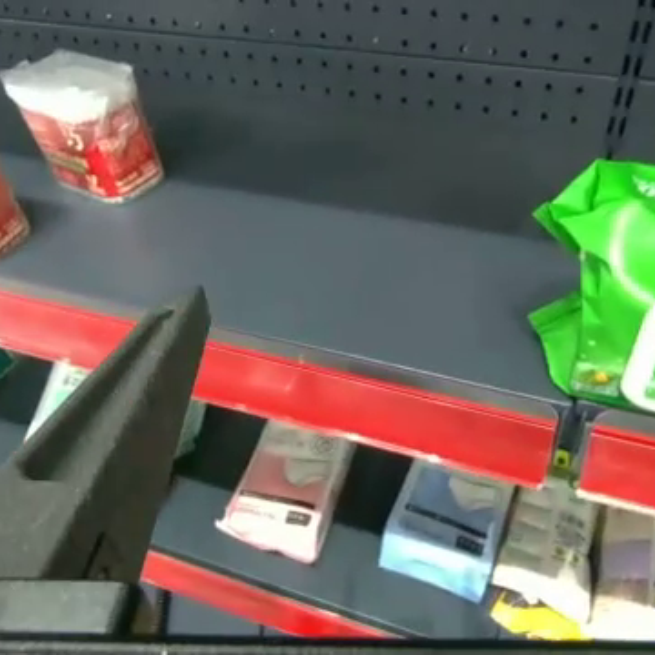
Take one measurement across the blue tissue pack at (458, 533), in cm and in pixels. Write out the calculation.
Actual size ≈ 11.8 cm
Opposite edges: (390, 515), (497, 544)
Size in the image = √((497 − 390)² + (544 − 515)²) = 111 px
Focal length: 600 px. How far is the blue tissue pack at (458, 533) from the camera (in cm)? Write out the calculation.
Distance = focal length × actual size ÷ size in the image = 600 × 11.8 ÷ 111 = 63.8 cm
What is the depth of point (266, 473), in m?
0.706
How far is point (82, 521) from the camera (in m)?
0.077
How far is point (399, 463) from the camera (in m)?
0.740
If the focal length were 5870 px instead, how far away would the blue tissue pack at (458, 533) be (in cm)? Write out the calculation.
Distance = focal length × actual size ÷ size in the image = 5870 × 11.8 ÷ 111 = 624.0 cm
